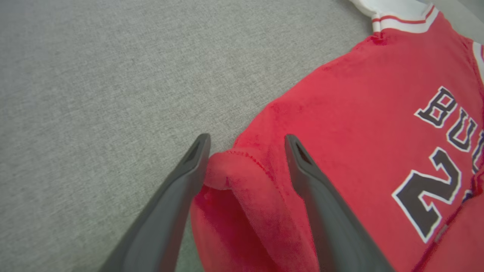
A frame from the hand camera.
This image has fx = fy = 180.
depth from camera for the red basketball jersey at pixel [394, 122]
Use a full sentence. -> As far as I can tell, the red basketball jersey at pixel [394, 122] is 15.2 cm from the camera.
